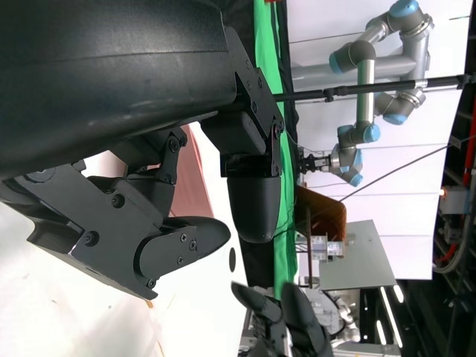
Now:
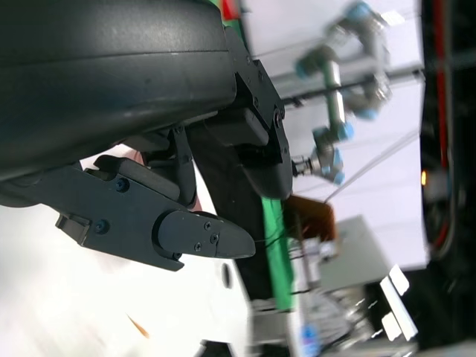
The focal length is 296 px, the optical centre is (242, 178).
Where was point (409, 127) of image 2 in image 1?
[438, 138]
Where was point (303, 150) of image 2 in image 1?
[325, 146]
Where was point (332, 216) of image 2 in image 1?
[344, 217]
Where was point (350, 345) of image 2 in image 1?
[337, 345]
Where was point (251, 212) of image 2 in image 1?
hidden
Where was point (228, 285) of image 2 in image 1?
[233, 268]
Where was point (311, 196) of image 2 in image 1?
[325, 194]
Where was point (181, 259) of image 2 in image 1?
hidden
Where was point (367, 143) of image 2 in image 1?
[391, 149]
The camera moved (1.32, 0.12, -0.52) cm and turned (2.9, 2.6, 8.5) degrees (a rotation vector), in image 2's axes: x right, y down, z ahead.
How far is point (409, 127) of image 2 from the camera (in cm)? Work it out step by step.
Same point in image 1: (438, 138)
Lens distortion: small
With the camera's turn undone = (438, 138) rotated by (-2.9, -2.6, -8.5) degrees = (411, 128)
Parallax in x = 411 - 409 = 2 px, too small to triangulate
Depth by eye ~ 202.4 cm
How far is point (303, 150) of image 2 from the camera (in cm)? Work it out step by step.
Same point in image 1: (325, 146)
Lens distortion: small
With the camera's turn undone = (325, 146) rotated by (-2.9, -2.6, -8.5) degrees = (306, 151)
Parallax in x = 306 - 303 = 3 px, too small to triangulate
Depth by eye ~ 207.1 cm
